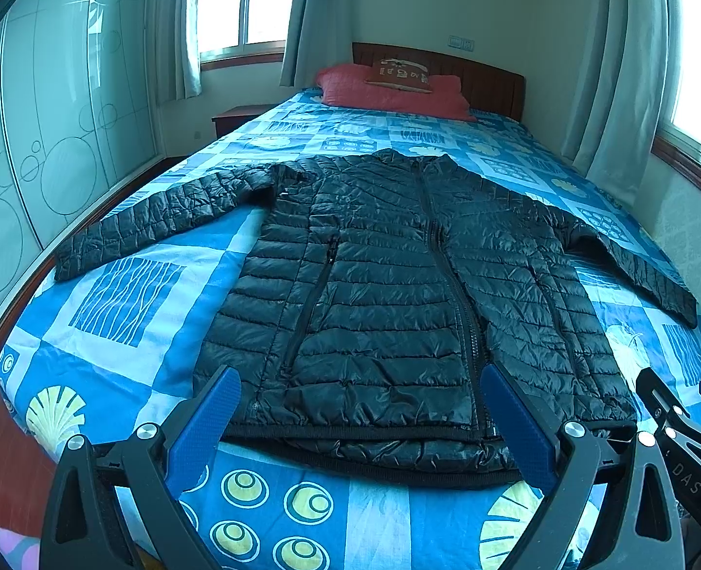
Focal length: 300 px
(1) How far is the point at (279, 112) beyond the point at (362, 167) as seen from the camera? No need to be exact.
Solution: About 545 millimeters.
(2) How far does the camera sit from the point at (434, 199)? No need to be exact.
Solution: Approximately 541 millimeters.
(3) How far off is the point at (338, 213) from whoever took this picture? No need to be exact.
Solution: About 454 millimeters from the camera.
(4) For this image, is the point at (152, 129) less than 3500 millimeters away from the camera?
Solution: yes
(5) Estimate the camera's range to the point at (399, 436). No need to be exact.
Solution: Looks like 191 millimeters.
